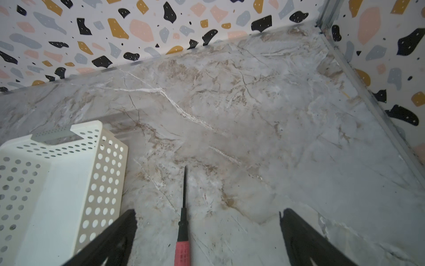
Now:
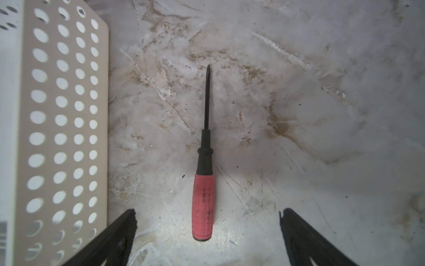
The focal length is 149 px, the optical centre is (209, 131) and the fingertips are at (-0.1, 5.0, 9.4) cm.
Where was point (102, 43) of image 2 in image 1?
[124, 158]
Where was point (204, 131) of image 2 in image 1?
[183, 209]
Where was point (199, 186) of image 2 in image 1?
[178, 250]
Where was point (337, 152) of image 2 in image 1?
[264, 215]
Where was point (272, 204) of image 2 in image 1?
[230, 260]
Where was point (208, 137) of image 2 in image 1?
[185, 212]
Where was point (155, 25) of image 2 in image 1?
[155, 144]
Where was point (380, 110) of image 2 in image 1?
[282, 186]
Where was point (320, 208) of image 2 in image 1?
[261, 259]
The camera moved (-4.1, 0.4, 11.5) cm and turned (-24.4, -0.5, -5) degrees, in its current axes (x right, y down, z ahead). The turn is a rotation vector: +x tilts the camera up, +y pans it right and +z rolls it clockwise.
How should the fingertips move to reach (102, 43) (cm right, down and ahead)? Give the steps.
In image 1: (124, 158)
Lens distortion: small, but non-square pixels can throw off triangulation
Estimated depth ≈ 17.0 cm
Right of the camera ≈ -12.2 cm
Down from the camera ≈ -9.4 cm
Offset = (right, down, depth) − fingertips = (-12.2, -9.4, 17.0) − (-0.1, 5.0, 9.4) = (-12.1, -14.4, 7.6) cm
If I closed now, would that point be between the fingertips? no
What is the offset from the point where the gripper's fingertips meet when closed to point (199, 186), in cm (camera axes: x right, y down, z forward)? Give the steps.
In image 1: (178, 250)
Lens distortion: small
Without the rotation = (178, 250) rotated by (24.4, 0.5, 5) degrees = (179, 166)
Parallax in x = 179 − 199 = -20 px
Pixels from centre = 179 − 209 = -30 px
Depth = (focal length × move right − pixels from centre × move ahead) / parallax = (149 × (-4.1) − (-30) × 11.5) / (-20) = (-610.9 − (-345)) / (-20) = -265.9 / (-20) = 13.3 cm
Right of the camera ≈ -0.9 cm
Down from the camera ≈ 4.6 cm
Offset = (right, down, depth) − fingertips = (-0.9, 4.6, 13.3) − (-0.1, 5.0, 9.4) = (-0.8, -0.4, 3.9) cm
If I closed now, would that point be between the fingertips? no
